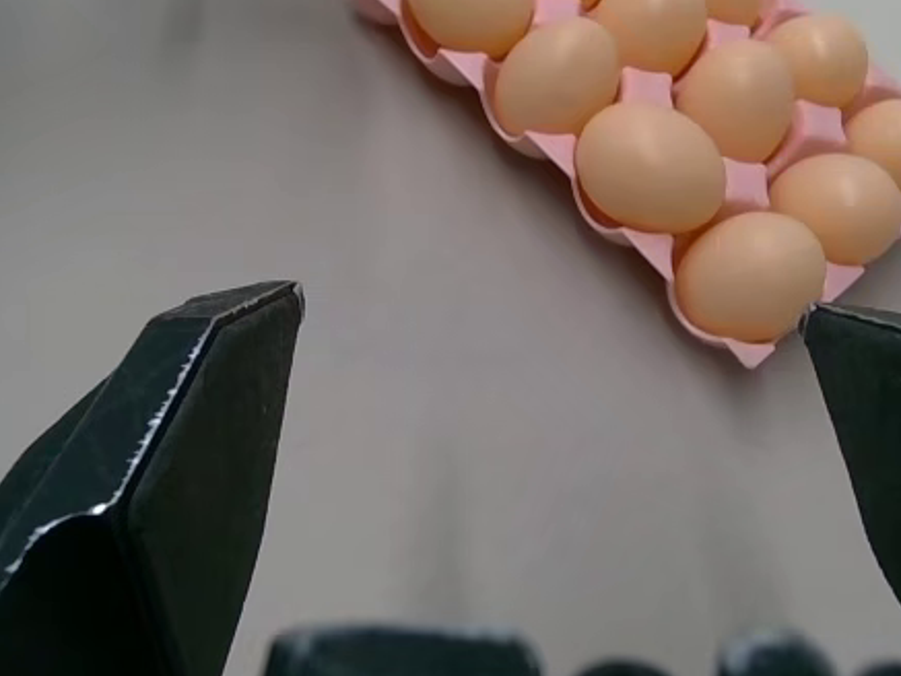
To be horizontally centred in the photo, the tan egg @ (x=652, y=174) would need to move left.
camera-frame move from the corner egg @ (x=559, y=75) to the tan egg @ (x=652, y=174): 2.7 cm right, 3.5 cm down and 1.8 cm back
